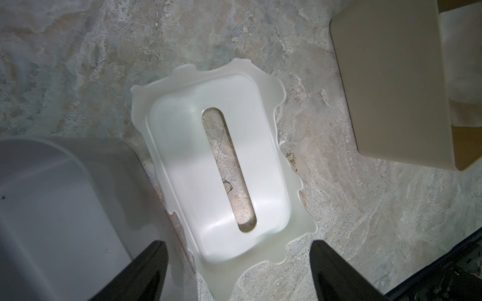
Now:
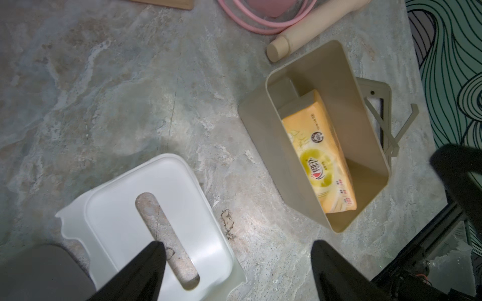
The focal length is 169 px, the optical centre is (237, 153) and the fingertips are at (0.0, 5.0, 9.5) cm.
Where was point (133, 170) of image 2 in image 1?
[204, 79]
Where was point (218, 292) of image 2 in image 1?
[274, 242]
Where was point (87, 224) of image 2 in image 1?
[147, 130]
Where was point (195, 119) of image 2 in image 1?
[274, 35]
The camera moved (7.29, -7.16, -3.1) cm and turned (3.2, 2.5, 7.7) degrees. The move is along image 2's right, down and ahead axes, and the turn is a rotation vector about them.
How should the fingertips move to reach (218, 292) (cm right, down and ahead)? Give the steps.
Match in image 1: (274, 242)
Lens distortion: small
Corrected for the turn = (274, 242) rotated by (-3.2, -2.5, -7.7) degrees = (280, 248)
Shift in x = 280 − 218 = 62 px
Pixels from centre = 280 − 237 = 43 px
Depth = (focal length × move right − pixels from centre × move ahead) ÷ shift = (169 × 7.29 − 43 × (-3.1)) ÷ 62 = (1232.01 − (-133.3)) ÷ 62 = 1365.31 ÷ 62 = 22.0 cm
Right of the camera ≈ -2.4 cm
Down from the camera ≈ 17.0 cm
From the fingertips = (right, down, depth) − fingertips = (-2.4, 17.0, 22.0) − (0.0, 5.0, 9.5) = (-2.4, 12.0, 12.5) cm
Would the fingertips close on that exact spot? no
